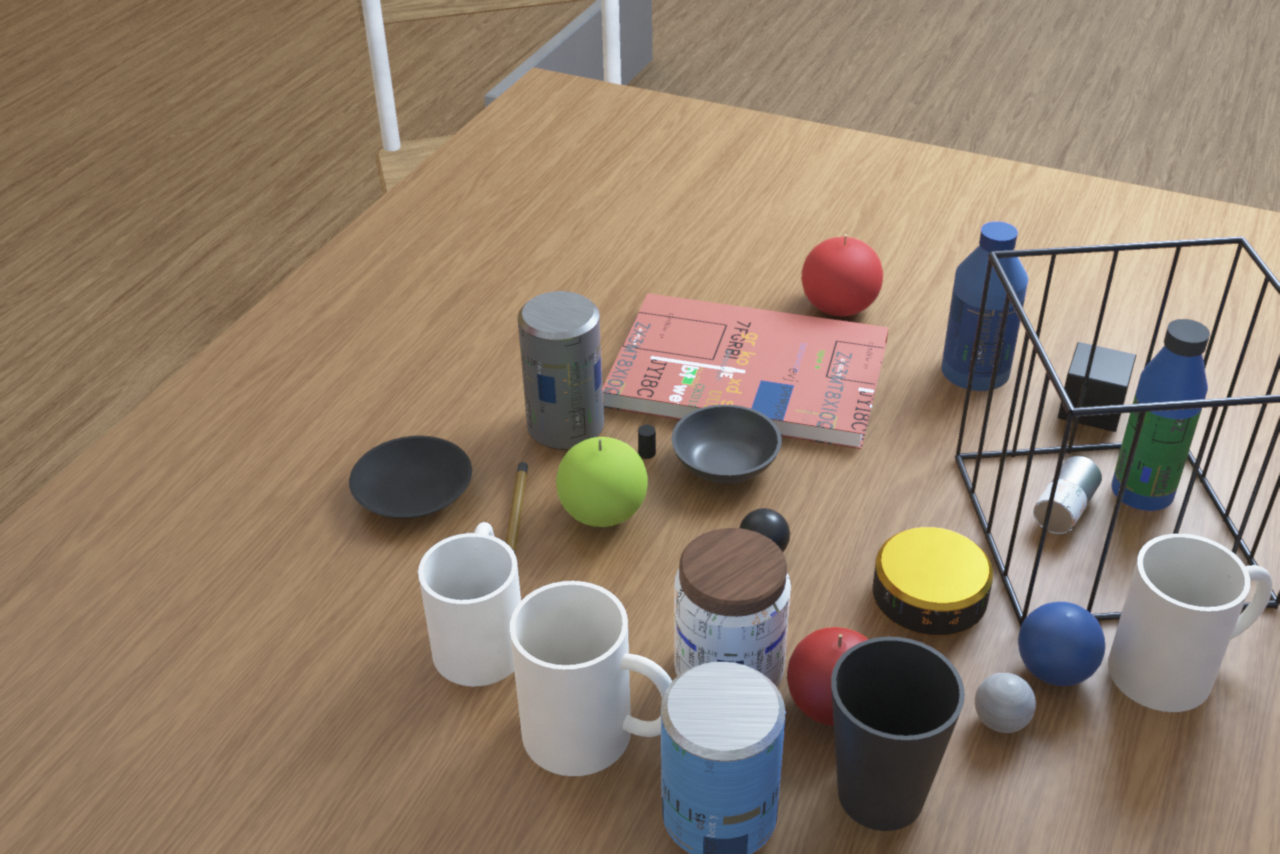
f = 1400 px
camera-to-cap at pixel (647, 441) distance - 1158 mm
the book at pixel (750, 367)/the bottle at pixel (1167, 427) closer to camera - the bottle
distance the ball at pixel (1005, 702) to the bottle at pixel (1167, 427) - 276 mm
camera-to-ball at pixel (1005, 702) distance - 922 mm
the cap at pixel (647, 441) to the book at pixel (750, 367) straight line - 136 mm
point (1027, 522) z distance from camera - 1104 mm
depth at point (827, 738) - 946 mm
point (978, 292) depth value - 1172 mm
